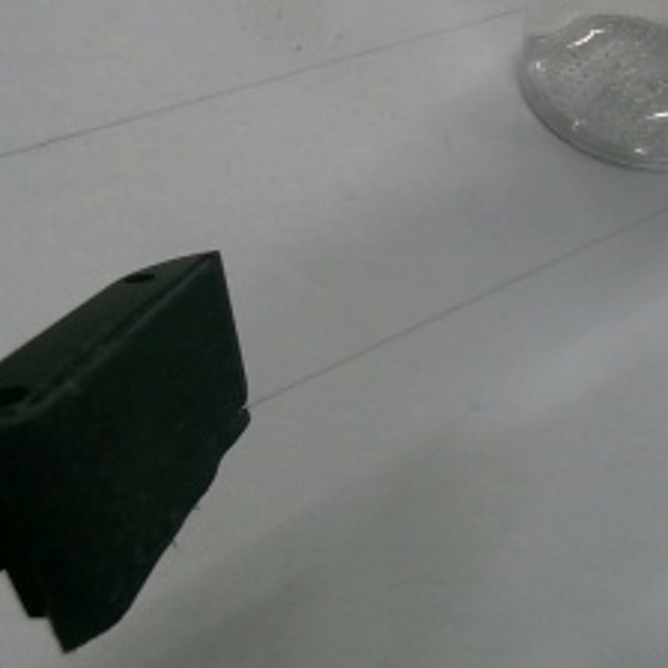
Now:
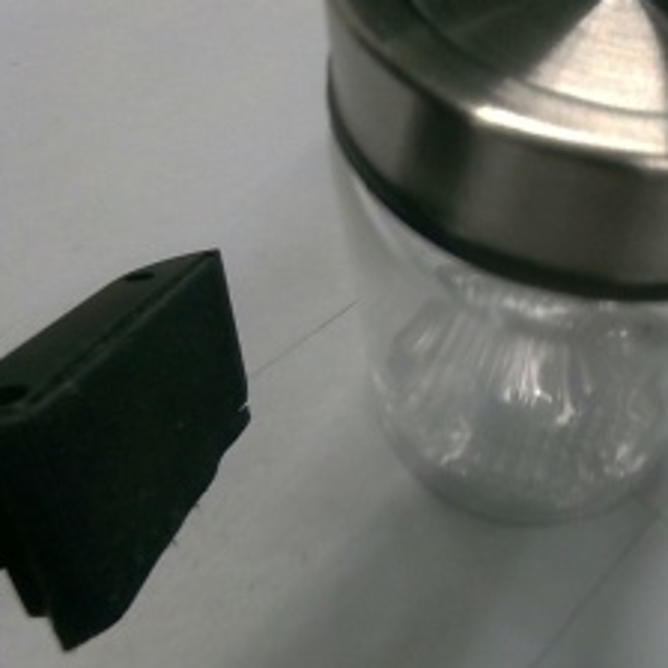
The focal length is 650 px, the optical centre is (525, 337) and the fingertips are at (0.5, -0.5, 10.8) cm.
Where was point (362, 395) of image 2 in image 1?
[510, 64]
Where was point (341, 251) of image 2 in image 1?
out of view
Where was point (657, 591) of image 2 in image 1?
out of view
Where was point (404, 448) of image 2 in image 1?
[534, 99]
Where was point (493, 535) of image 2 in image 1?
[588, 164]
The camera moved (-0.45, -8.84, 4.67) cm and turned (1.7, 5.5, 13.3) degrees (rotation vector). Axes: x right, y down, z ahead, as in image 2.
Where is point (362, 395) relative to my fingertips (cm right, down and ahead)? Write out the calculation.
Same point in image 1: (510, 64)
Lens distortion: small
Corrected for the turn = (510, 64) rotated by (-1.7, -5.5, -13.3) degrees = (388, 101)
Shift in y = 101 - 395 = -294 px
Pixels from centre = 101 - 337 = -236 px
Depth = (focal length · move down - pixels from centre · move ahead) / shift = (650 · (-8.84) - (-236) · 4.67) / (-294) = (-5746 - (-1102.12)) / (-294) = -4643.88 / (-294) = 15.8 cm
Right of the camera = (x - centre x) · depth / focal length = (362 - 525) · 15.8 / 650 = -4.0 cm
Down from the camera = (y - centre y) · depth / focal length = (395 - 337) · 15.8 / 650 = 1.4 cm
From the fingertips = (right, down, depth) - fingertips = (-4.0, 1.4, 15.8) - (0.5, -0.5, 10.8) = (-4.5, 1.9, 5.0) cm
Between the fingers? no
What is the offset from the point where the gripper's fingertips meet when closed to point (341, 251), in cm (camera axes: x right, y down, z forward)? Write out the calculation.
Same point in image 1: out of view, so can't triangulate
Depth ≈ 17.9 cm
Right of the camera = (x - centre x) · depth / focal length = (341 - 525) · 17.9 / 650 = -5.1 cm
Down from the camera = (y - centre y) · depth / focal length = (251 - 337) · 17.9 / 650 = -2.4 cm
From the fingertips = (right, down, depth) - fingertips = (-5.1, -2.4, 17.9) - (0.5, -0.5, 10.8) = (-5.6, -1.9, 7.1) cm
Between the fingers? no
